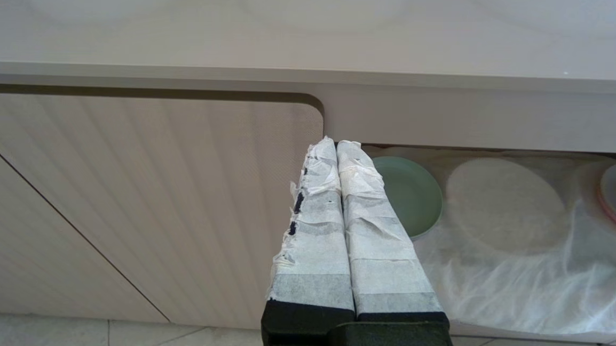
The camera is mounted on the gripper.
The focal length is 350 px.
closer to camera: point (x=546, y=245) or point (x=502, y=11)? -> point (x=502, y=11)
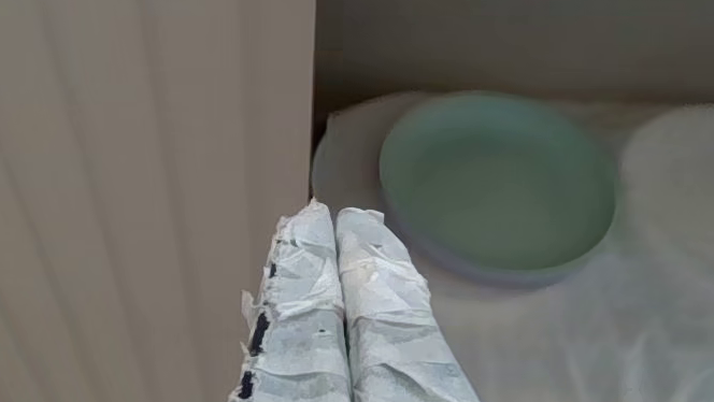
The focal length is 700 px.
closer to camera: point (x=118, y=232) or point (x=614, y=111)? -> point (x=118, y=232)
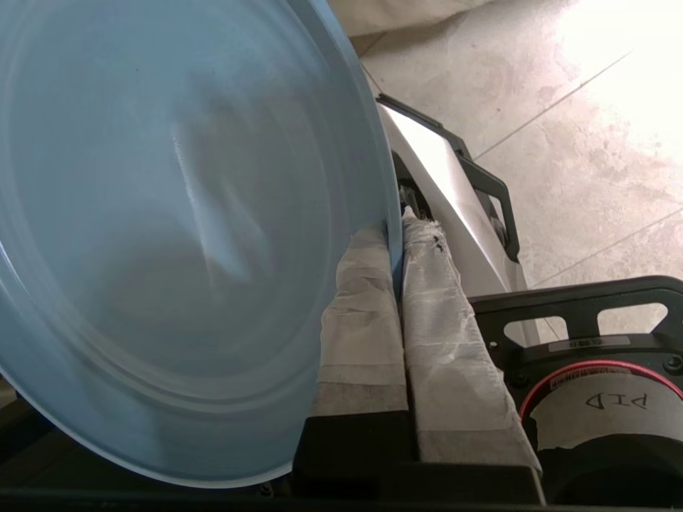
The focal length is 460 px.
closer to camera: point (x=585, y=119) or point (x=287, y=115)? -> point (x=287, y=115)
